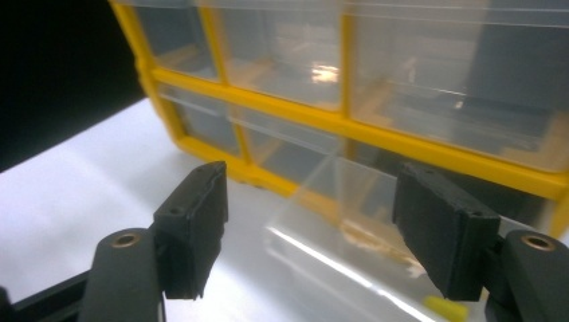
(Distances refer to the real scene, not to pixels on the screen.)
**Question:** What's the straight distance from the spot at pixel x=349, y=199 over to the spot at pixel x=426, y=14?
**Answer:** roughly 135 mm

**Question:** Who's farther from the camera here, the spot at pixel x=349, y=199 or the spot at pixel x=140, y=309?
**Answer:** the spot at pixel x=349, y=199

**Question:** depth of the spot at pixel x=74, y=30
**Answer:** roughly 442 mm

**Question:** Tell me the distance between the camera and the spot at pixel x=544, y=74.
**Answer:** roughly 120 mm

**Question:** Report the depth value at the spot at pixel x=426, y=14.
**Answer:** roughly 129 mm

**Question:** Which is nearer to us in this shot, the spot at pixel x=75, y=130 or the spot at pixel x=544, y=238?
**Answer:** the spot at pixel x=544, y=238

